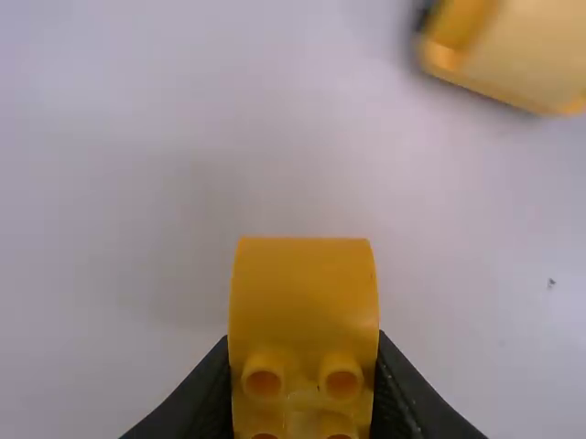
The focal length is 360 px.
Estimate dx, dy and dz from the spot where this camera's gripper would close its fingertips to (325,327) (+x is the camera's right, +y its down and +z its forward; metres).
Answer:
(0.005, -0.013, -0.021)

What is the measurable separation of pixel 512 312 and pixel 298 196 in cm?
9.4

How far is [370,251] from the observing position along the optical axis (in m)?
0.083

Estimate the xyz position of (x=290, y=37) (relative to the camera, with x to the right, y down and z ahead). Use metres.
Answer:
(-0.004, -0.065, 0.123)

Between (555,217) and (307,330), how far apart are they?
11.2 centimetres

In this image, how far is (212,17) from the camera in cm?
12.3

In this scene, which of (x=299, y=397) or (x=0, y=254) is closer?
(x=299, y=397)

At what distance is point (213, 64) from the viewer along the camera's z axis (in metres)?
0.125

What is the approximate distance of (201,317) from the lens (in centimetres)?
14.2

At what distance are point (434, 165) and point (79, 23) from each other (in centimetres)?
13.6

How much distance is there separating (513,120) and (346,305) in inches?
3.91

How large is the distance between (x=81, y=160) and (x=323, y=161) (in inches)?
3.55

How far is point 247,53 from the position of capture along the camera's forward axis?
0.409 feet

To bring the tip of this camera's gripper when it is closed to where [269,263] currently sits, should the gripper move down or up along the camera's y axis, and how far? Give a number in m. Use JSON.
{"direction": "up", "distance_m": 0.025}

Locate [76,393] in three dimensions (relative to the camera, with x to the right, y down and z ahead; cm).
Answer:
(-9.4, 7.2, 14.9)

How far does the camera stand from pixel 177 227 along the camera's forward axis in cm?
13.6

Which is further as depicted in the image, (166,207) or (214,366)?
(166,207)

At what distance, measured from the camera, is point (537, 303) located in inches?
5.39

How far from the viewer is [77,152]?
13.2 cm

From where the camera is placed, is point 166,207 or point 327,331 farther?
point 166,207

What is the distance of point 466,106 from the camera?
126 millimetres

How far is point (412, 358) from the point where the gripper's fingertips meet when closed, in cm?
6.8

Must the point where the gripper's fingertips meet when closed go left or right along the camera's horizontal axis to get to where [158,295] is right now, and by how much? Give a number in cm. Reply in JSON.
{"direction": "left", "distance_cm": 5.7}

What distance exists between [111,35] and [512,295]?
0.176 metres

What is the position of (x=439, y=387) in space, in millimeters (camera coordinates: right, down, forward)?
(56, 67, 144)
